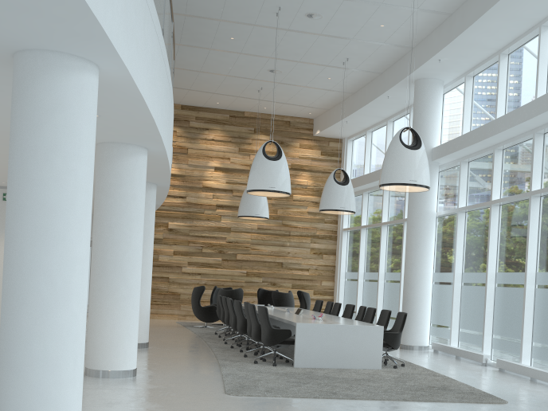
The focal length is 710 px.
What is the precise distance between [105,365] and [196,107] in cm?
1448

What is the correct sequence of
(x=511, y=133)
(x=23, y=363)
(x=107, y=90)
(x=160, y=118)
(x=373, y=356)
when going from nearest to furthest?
(x=23, y=363), (x=107, y=90), (x=160, y=118), (x=373, y=356), (x=511, y=133)

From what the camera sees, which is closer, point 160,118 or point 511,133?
point 160,118

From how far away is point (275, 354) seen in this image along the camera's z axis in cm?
1158

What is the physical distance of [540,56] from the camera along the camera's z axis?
12344 mm

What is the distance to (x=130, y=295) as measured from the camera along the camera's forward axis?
950 cm

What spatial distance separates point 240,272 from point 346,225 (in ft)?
12.3

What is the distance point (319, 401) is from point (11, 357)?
3827 millimetres

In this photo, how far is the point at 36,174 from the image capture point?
5722mm

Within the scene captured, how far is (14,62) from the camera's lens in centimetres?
596

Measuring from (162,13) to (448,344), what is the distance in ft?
32.5

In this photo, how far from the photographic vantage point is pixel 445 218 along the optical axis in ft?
53.3

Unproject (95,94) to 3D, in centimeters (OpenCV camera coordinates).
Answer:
(-146, -90, 609)

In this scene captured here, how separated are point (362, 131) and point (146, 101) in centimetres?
1532

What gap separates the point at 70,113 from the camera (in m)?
5.84

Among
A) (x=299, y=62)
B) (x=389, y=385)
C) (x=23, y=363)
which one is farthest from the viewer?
(x=299, y=62)

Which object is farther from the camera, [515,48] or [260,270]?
[260,270]

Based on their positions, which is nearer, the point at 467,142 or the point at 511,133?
the point at 511,133

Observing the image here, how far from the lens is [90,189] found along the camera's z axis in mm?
6012

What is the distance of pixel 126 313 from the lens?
31.0 feet

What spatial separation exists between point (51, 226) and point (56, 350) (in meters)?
0.98

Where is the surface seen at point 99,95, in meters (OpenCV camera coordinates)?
(-1.67, -1.05, 7.14)

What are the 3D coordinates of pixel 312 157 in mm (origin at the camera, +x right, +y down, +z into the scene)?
(1264, -1543, 23226)
